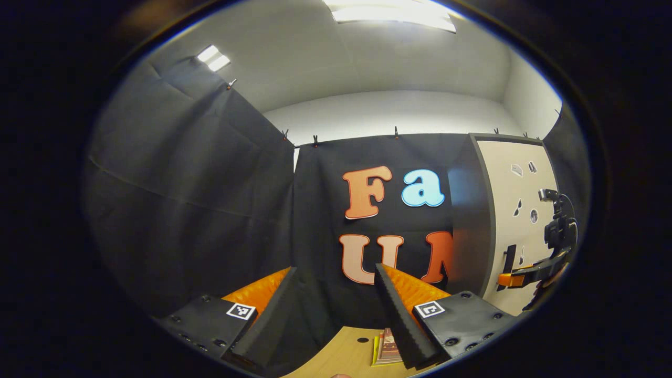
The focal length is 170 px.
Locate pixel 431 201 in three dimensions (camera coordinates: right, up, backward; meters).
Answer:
(0.483, -0.068, -0.742)

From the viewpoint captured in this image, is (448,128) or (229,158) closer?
(229,158)

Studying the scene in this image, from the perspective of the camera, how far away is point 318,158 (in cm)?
107.8

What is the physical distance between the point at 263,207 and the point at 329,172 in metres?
0.466

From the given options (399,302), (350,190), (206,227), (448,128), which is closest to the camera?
(399,302)

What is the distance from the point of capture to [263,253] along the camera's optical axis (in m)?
0.650

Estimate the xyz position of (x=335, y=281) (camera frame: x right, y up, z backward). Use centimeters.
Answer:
(-0.3, -55.1, -77.1)

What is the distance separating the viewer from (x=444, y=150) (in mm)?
833

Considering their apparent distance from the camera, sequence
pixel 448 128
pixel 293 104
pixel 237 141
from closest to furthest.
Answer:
pixel 237 141
pixel 448 128
pixel 293 104

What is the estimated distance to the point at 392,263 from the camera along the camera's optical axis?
0.697 metres

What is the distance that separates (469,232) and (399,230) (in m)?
0.377

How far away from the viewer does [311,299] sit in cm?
72.2

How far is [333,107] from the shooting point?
1.814 m

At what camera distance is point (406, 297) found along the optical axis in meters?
0.080

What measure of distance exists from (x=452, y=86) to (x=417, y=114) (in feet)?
2.876

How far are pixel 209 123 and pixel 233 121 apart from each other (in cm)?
13.4

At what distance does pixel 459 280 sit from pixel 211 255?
2.796 feet

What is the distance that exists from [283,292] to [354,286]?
2.645ft

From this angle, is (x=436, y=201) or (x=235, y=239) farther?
(x=436, y=201)

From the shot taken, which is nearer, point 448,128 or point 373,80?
point 448,128

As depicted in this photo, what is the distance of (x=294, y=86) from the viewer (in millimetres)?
1740

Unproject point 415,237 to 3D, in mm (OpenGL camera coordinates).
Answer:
(381, -258, -705)

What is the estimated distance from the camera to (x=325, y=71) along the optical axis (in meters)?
1.496
